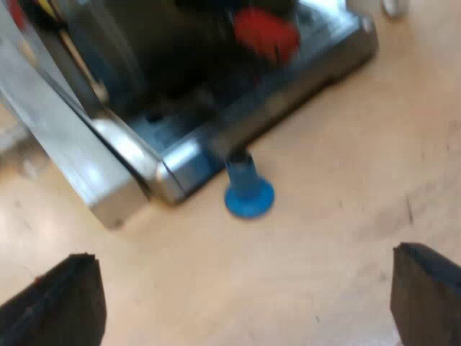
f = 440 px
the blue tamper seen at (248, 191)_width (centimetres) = 4.6
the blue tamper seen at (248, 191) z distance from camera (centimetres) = 40.8
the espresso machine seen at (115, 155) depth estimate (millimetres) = 459
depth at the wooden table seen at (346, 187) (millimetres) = 432
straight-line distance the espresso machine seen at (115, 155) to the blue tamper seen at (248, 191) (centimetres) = 15.2
